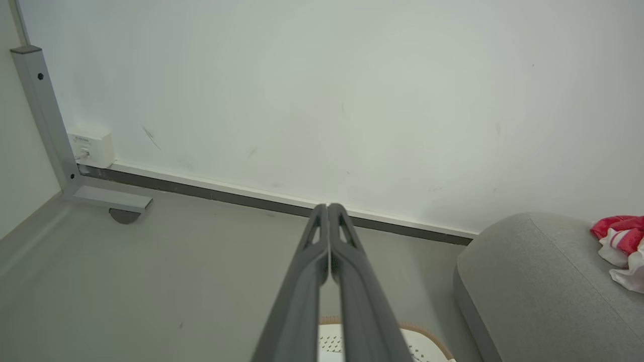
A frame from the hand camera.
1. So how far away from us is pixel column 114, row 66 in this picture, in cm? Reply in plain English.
Around 52.7 cm.
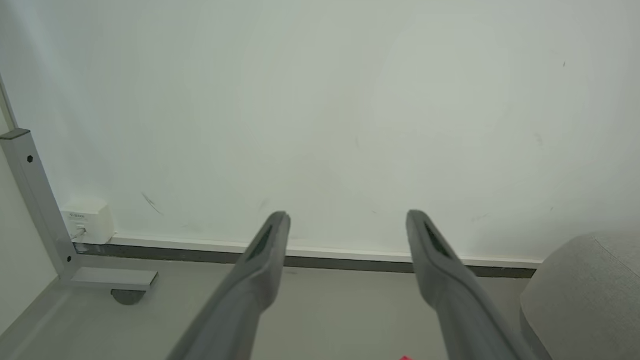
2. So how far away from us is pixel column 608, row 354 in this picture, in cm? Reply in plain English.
Around 38.4 cm.
